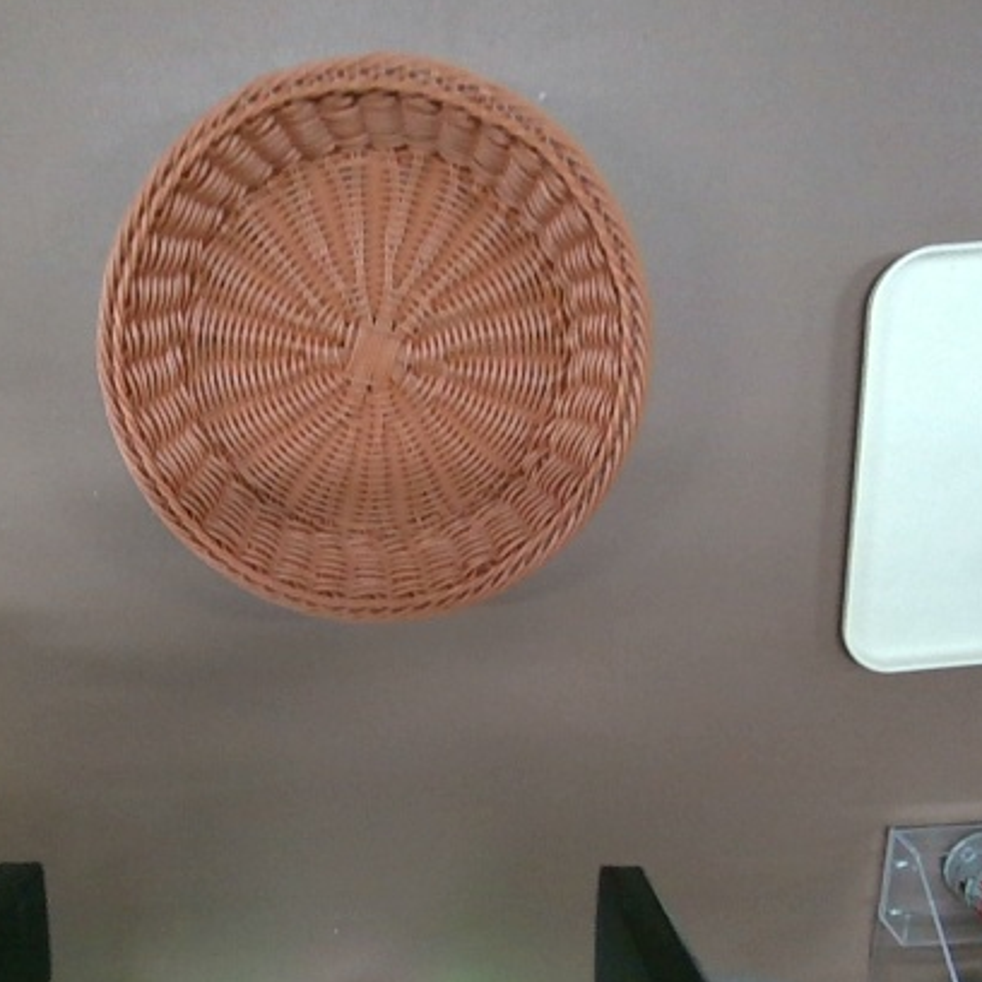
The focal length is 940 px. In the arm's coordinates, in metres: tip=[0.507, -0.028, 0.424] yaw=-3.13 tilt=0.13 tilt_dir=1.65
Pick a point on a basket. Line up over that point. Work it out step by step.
Basket: at (374, 335)
Going straight down, the gripper lands at: (367, 465)
Offset right in the image ≈ 0.006 m
Offset up in the image ≈ 0.075 m
Image right, in the arm's axes = (cos(yaw), sin(yaw)) = (cos(-3.13), sin(-3.13)) = (-1.000, -0.012)
Image up, in the arm's axes = (-sin(yaw), cos(yaw)) = (0.012, -1.000)
Move = offset right · image right + offset up · image up = 0.006 · (-1.000, -0.012) + 0.075 · (0.012, -1.000) = (-0.005, -0.075) m
Target = tip + move = (0.507, -0.028) + (-0.005, -0.075) = (0.502, -0.103) m
Distance to move = √((-0.005)² + (-0.075)²) = 0.075 m
Lined up before moving (within 0.02 m)? 0.075 ≥ 0.02, so no
